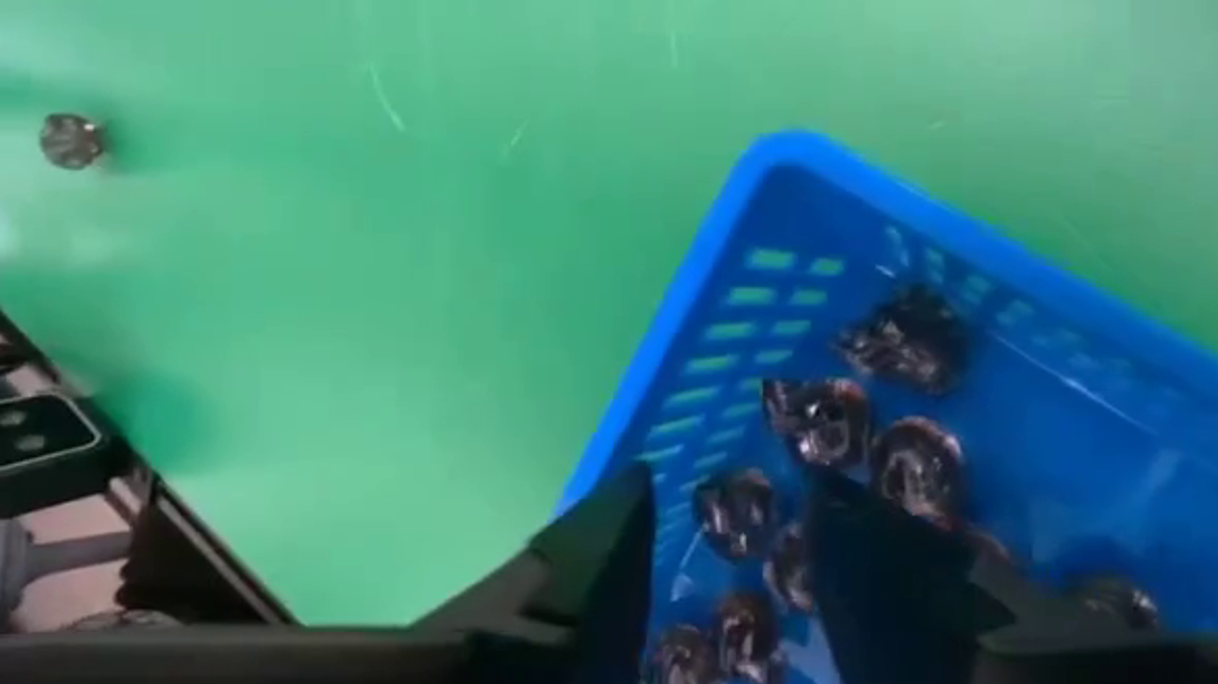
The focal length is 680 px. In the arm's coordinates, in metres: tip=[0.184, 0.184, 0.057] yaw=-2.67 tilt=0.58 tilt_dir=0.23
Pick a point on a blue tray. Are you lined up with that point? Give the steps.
Blue tray: at (1162, 416)
Going straight down, the gripper lands at: (832, 425)
Error right in the picture: about 0.060 m
Error up in the picture: about 0.009 m
Picture right, in the arm's axes = (cos(yaw), sin(yaw)) = (cos(-2.67), sin(-2.67)) = (-0.891, -0.454)
Picture up, in the arm's axes = (-sin(yaw), cos(yaw)) = (0.454, -0.891)
Move = error right * picture right + error up * picture up = 0.060 * (-0.891, -0.454) + 0.009 * (0.454, -0.891) = (-0.049, -0.035) m
Goal = tip + move = (0.184, 0.184) + (-0.049, -0.035) = (0.135, 0.149) m
Distance to move = sqrt((-0.049)^2 + (-0.035)^2) = 0.060 m
Lined up (within 0.02 m)? 0.060 >= 0.02, so no
